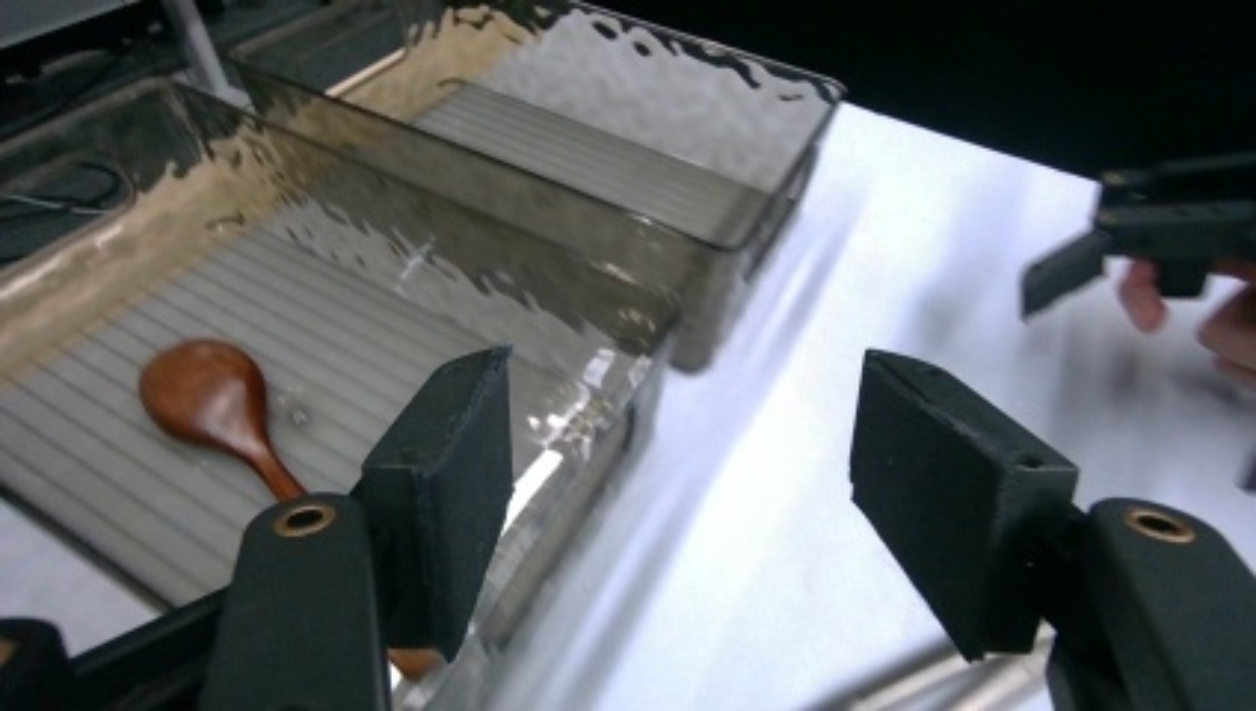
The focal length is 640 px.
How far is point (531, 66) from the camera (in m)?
0.403
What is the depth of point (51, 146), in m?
0.255
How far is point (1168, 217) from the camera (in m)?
0.241
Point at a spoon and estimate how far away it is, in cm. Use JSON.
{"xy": [202, 383], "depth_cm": 25.5}
